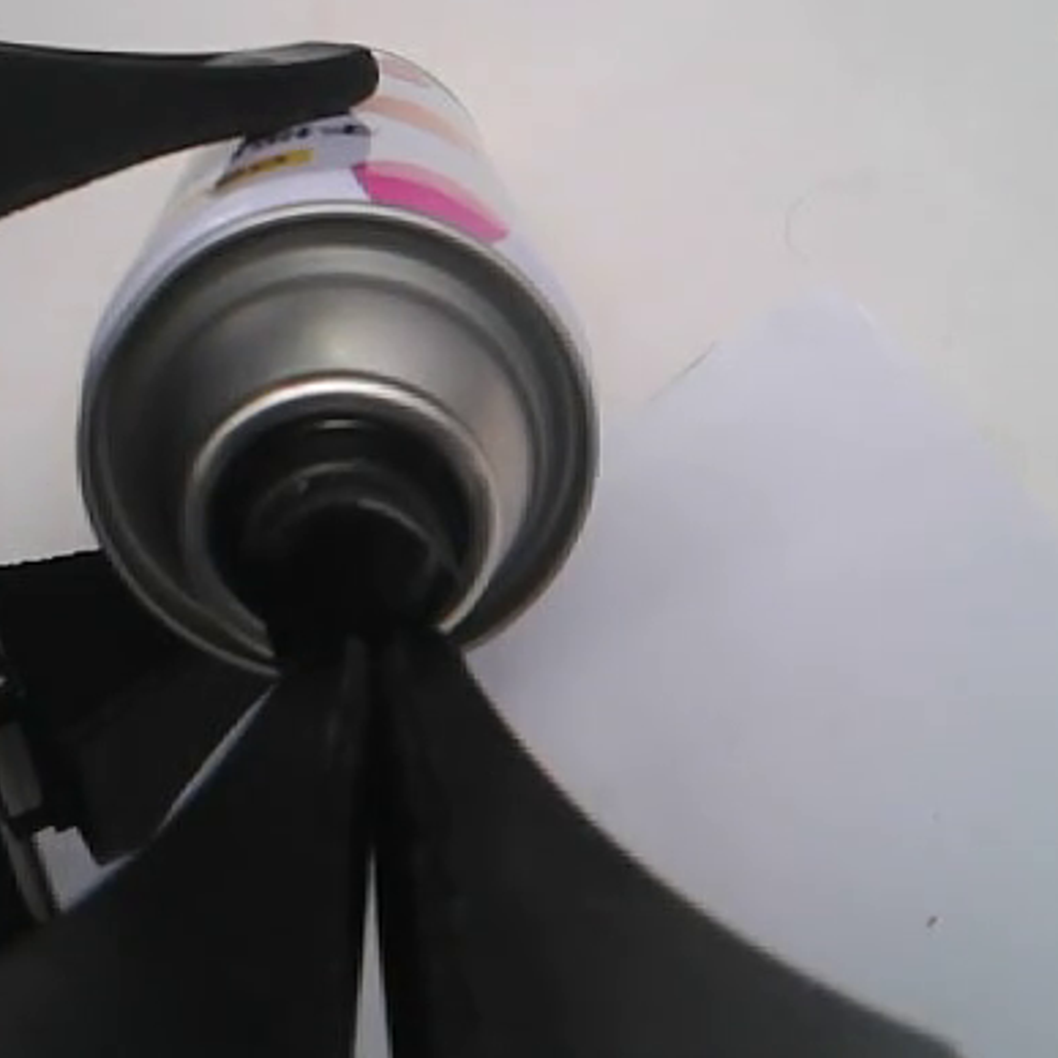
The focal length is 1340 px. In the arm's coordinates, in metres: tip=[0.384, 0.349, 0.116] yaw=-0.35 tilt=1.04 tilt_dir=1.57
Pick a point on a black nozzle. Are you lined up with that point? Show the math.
Black nozzle: pixel (353, 527)
Spot straight below the gripper: (763, 1042)
Gap right in the picture ≈ 0.000 m
Gap up in the picture ≈ 0.026 m
Picture right, in the arm's axes = (cos(yaw), sin(yaw)) = (cos(-0.35), sin(-0.35)) = (0.939, -0.343)
Picture up, in the arm's axes = (-sin(yaw), cos(yaw)) = (0.343, 0.939)
Move = gap right × picture right + gap up × picture up = 0.000 × (0.939, -0.343) + 0.026 × (0.343, 0.939) = (0.009, 0.024) m
Target = tip + move = (0.384, 0.349) + (0.009, 0.024) = (0.393, 0.373) m
Length of the move = √(0.009² + 0.024²) = 0.026 m
Lined up (within 0.02 m)? 0.026 ≥ 0.02, so no
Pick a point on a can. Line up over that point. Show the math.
Can: pixel (342, 413)
Spot straight below the gripper: (763, 1042)
Gap right in the picture ≈ 0.000 m
Gap up in the picture ≈ 0.038 m
Picture right, in the arm's axes = (cos(yaw), sin(yaw)) = (cos(-0.35), sin(-0.35)) = (0.939, -0.343)
Picture up, in the arm's axes = (-sin(yaw), cos(yaw)) = (0.343, 0.939)
Move = gap right × picture right + gap up × picture up = 0.000 × (0.939, -0.343) + 0.038 × (0.343, 0.939) = (0.013, 0.036) m
Target = tip + move = (0.384, 0.349) + (0.013, 0.036) = (0.397, 0.385) m
Length of the move = √(0.013² + 0.036²) = 0.038 m
Already lined up (within 0.02 m)? 0.038 ≥ 0.02, so no
